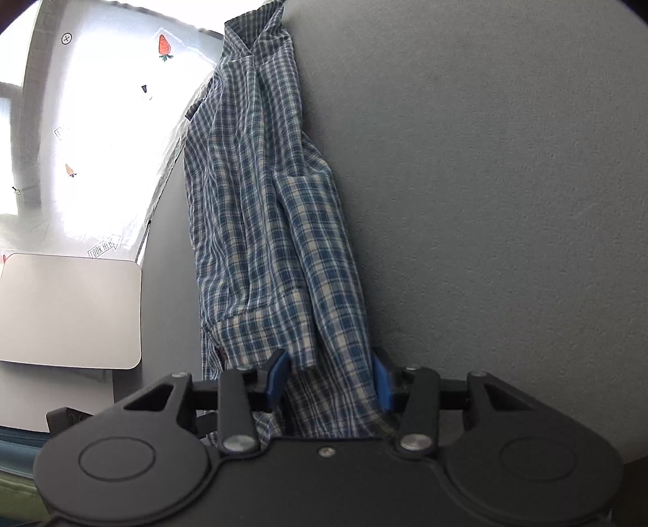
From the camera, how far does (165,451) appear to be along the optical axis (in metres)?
0.047

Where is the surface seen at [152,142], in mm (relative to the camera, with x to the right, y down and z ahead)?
(-480, -372, 645)

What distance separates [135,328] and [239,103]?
79.6 centimetres

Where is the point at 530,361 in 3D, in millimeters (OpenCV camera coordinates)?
(80, 33, 99)

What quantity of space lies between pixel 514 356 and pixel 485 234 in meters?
0.055

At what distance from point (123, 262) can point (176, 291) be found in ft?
2.064

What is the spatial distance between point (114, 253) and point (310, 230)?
102.3cm

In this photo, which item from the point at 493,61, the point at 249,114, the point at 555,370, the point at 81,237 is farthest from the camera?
the point at 81,237

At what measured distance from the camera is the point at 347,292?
0.450 ft

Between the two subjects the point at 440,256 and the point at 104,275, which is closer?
the point at 440,256

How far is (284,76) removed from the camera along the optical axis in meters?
0.250

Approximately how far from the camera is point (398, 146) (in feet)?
0.514

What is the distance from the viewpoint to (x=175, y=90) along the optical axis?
53.0 cm

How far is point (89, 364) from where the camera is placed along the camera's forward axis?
2.118 feet

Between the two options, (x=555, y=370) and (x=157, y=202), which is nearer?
(x=555, y=370)

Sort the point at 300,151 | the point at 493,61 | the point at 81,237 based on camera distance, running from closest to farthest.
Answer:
the point at 493,61
the point at 300,151
the point at 81,237

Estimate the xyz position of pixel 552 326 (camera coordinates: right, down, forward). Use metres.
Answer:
(0.087, 0.018, 0.094)

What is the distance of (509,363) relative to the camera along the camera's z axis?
0.106 meters

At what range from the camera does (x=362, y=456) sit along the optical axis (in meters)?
0.052

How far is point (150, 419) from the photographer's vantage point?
5.7 centimetres

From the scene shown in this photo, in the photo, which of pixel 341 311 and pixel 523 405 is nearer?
pixel 523 405

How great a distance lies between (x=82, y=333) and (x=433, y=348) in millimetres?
970

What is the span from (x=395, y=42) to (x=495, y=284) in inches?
7.21
